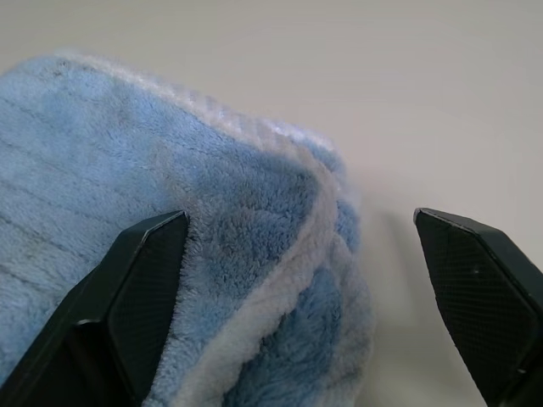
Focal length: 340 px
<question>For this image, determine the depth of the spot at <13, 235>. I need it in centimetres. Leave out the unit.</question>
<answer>9.3</answer>
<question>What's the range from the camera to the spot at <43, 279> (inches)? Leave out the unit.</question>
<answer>3.3</answer>
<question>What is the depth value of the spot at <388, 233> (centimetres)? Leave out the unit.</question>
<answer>10.9</answer>
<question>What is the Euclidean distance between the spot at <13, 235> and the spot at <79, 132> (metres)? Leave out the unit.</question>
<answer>0.037</answer>
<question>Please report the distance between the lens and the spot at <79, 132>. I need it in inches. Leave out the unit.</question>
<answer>4.3</answer>
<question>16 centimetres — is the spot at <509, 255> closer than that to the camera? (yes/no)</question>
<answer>Yes</answer>
